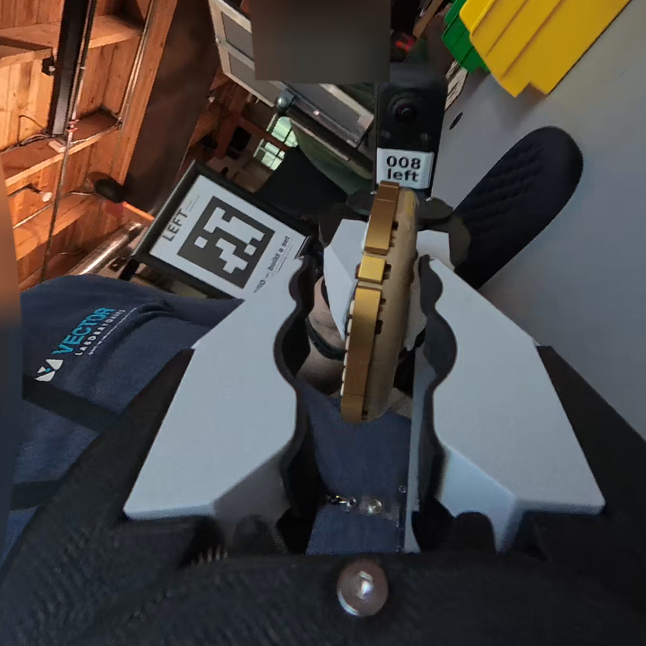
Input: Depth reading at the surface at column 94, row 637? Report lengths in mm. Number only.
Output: 52
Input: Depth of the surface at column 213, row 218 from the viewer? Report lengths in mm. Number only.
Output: 919
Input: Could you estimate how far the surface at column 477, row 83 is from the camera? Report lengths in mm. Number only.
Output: 690
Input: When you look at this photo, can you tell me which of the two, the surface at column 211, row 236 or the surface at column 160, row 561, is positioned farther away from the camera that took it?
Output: surface at column 211, row 236
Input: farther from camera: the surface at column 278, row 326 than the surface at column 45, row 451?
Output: No.
